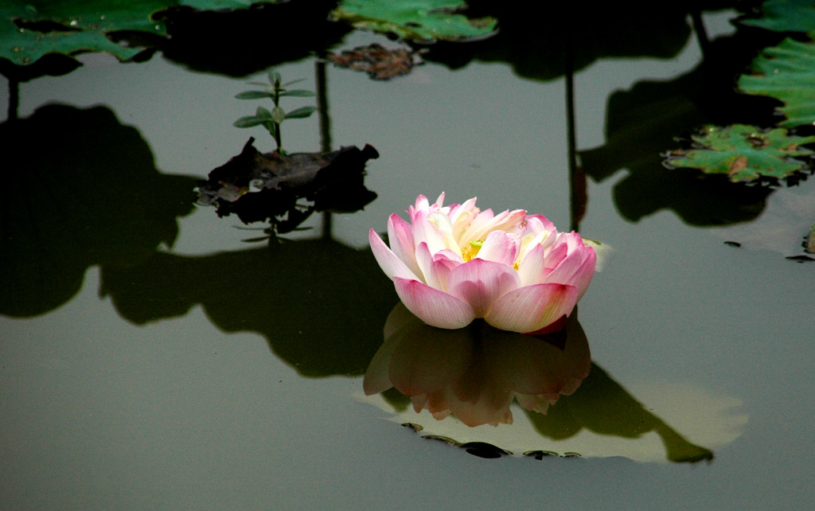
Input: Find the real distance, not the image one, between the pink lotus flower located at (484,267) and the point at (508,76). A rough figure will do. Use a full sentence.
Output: distance from the pink lotus flower located at (484,267) to the point at (508,76) is roughly 49 cm
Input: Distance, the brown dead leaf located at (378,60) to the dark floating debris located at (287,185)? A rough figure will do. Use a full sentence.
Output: The segment joining the brown dead leaf located at (378,60) and the dark floating debris located at (287,185) has a length of 30 cm.
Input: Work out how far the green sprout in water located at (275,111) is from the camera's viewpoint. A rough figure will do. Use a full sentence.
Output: From the lens, the green sprout in water located at (275,111) is about 102 cm away.
